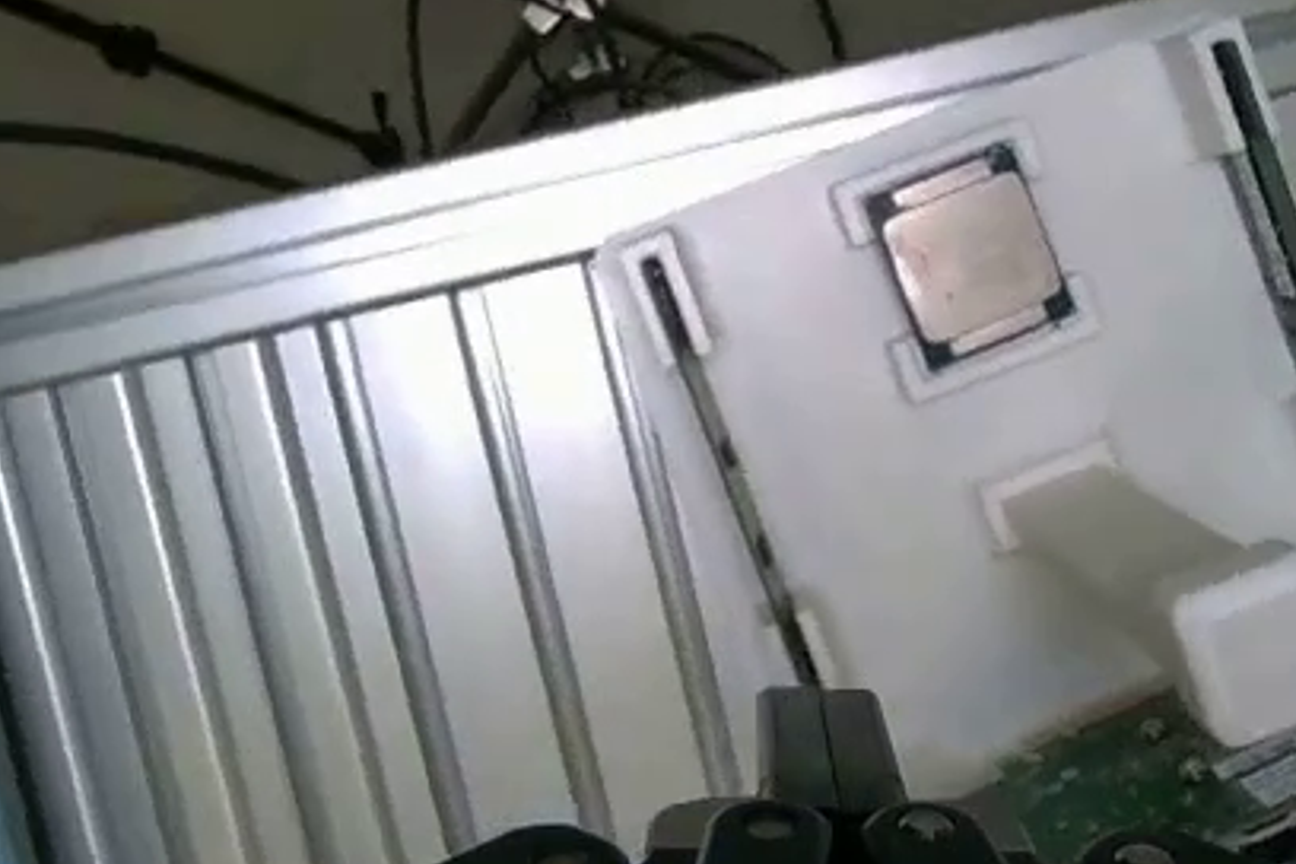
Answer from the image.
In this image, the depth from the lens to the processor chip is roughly 34.7 cm.
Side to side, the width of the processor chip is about 4.4 cm.
